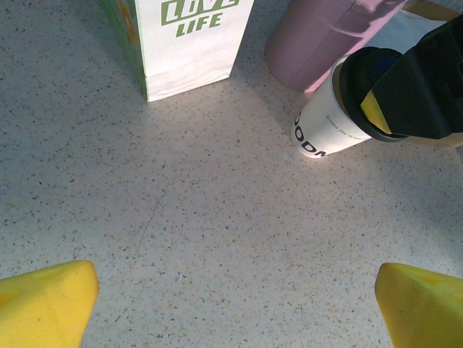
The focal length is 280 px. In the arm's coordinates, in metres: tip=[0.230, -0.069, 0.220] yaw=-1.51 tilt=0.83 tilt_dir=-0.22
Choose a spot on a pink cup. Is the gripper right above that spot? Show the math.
Pink cup: pixel (325, 32)
Going straight down, the gripper lands at: (176, 268)
Gap right in the image ≈ 0.130 m
Gap up in the image ≈ 0.237 m
Image right, in the arm's axes = (cos(yaw), sin(yaw)) = (cos(-1.51), sin(-1.51)) = (0.061, -0.998)
Image up, in the arm's axes = (-sin(yaw), cos(yaw)) = (0.998, 0.061)
Move = gap right · image right + gap up · image up = 0.130 · (0.061, -0.998) + 0.237 · (0.998, 0.061) = (0.244, -0.115) m
New position = tip + move = (0.230, -0.069) + (0.244, -0.115) = (0.474, -0.184) m
Distance to move = √(0.244² + (-0.115)²) = 0.270 m
Lined up (within 0.02 m)? 0.270 ≥ 0.02, so no
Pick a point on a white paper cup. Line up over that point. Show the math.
White paper cup: pixel (329, 125)
Going straight down, the gripper lands at: (176, 268)
Gap right in the image ≈ 0.137 m
Gap up in the image ≈ 0.141 m
Image right, in the arm's axes = (cos(yaw), sin(yaw)) = (cos(-1.51), sin(-1.51)) = (0.061, -0.998)
Image up, in the arm's axes = (-sin(yaw), cos(yaw)) = (0.998, 0.061)
Move = gap right · image right + gap up · image up = 0.137 · (0.061, -0.998) + 0.141 · (0.998, 0.061) = (0.149, -0.128) m
New position = tip + move = (0.230, -0.069) + (0.149, -0.128) = (0.379, -0.197) m
Distance to move = √(0.149² + (-0.128)²) = 0.196 m
Already lined up (within 0.02 m)? 0.196 ≥ 0.02, so no
